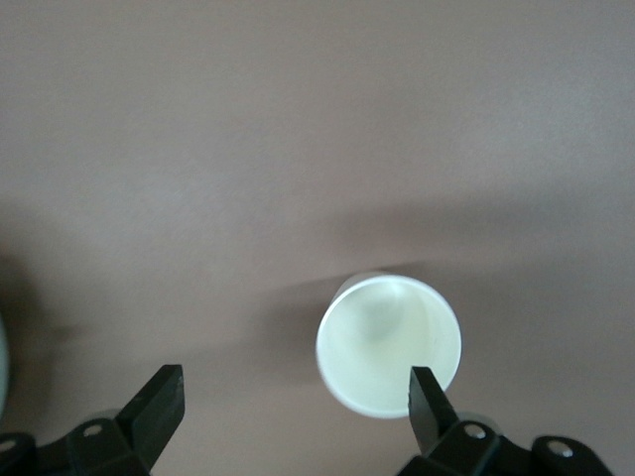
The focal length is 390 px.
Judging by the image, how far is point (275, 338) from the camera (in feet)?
0.950

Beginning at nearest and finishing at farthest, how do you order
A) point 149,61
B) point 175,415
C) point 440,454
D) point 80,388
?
point 440,454
point 175,415
point 149,61
point 80,388

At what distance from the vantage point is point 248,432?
0.971 feet

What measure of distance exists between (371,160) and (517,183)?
0.354 ft

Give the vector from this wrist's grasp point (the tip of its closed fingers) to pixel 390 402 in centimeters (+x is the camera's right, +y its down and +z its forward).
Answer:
(4.9, 2.7, 5.0)

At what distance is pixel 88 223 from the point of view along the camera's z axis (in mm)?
284

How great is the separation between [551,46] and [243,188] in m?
0.242

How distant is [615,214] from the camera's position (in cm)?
28.0

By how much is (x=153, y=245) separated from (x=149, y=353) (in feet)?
0.273

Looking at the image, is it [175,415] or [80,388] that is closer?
[175,415]

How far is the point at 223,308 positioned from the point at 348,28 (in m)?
0.223

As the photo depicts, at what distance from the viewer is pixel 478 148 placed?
277 millimetres

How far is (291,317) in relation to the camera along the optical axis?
0.946ft

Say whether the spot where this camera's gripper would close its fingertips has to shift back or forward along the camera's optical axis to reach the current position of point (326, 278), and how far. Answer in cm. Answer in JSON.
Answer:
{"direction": "forward", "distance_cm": 12.1}

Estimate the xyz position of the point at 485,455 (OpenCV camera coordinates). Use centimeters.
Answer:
(4.1, 5.3, 9.5)

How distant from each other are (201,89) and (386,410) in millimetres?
244

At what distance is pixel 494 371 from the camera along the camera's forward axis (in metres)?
0.290

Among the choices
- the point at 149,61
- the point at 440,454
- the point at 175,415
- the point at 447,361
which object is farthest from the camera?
the point at 149,61

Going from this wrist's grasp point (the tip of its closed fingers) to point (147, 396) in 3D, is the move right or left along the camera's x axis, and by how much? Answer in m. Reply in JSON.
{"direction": "left", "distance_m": 0.046}

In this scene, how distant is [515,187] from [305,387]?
0.707 ft

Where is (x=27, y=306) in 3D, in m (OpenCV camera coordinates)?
(-0.223, 0.049, 0.289)

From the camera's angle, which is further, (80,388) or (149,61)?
(80,388)

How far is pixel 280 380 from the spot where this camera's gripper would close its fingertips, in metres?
0.137

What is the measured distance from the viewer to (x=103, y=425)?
10.8cm

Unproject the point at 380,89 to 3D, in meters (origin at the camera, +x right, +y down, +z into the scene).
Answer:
(0.043, -0.109, 0.274)

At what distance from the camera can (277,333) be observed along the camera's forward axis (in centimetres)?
28.9
